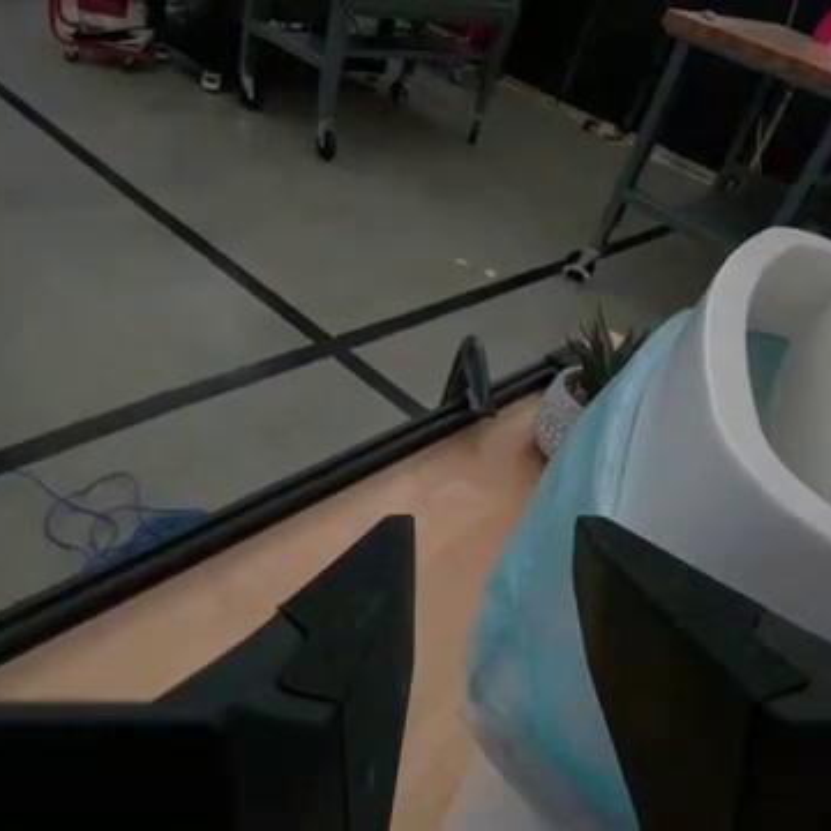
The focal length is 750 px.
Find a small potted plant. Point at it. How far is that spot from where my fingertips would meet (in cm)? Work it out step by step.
Where the fingertips would meet: at (503, 553), depth ≈ 11.0 cm
Small potted plant: at (601, 349), depth ≈ 64.1 cm
Ahead = object depth - fingertip depth = 64.1 - 11.0 = 53.1 cm
Right of the fingertips ≈ 13.3 cm
Down from the fingertips ≈ -8.1 cm
Straight-line distance = sqrt(ahead^2 + right^2 + down^2) = sqrt(53.1^2 + 13.3^2 + (-8.1)^2) = 55.3 cm
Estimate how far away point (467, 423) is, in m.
0.667
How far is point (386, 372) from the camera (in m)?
2.173
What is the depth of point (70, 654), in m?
0.413
